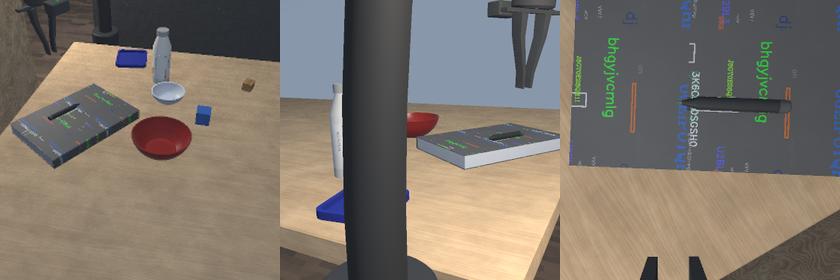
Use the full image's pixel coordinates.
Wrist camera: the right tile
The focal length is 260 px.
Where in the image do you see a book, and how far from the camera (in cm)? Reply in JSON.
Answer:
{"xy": [726, 53], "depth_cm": 21.6}

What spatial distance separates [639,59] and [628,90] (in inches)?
1.07

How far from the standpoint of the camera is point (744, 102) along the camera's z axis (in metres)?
0.20

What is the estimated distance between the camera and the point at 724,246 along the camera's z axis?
23.4 centimetres

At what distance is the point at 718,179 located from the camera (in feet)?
0.77

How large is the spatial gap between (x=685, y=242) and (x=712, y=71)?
0.15 m

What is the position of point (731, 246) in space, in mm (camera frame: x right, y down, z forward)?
(27, 94, 235)

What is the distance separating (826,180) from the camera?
24.4cm

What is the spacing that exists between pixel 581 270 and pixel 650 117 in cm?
15.2

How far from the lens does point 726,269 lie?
0.23 m

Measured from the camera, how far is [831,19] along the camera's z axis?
0.22 meters

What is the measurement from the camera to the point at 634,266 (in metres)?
0.23

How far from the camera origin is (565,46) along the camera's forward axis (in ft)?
0.75

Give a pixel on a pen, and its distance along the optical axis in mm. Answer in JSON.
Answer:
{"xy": [739, 104], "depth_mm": 205}

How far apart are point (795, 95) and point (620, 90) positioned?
0.14 metres

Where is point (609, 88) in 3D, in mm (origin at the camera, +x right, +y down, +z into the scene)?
(-73, -42, 207)
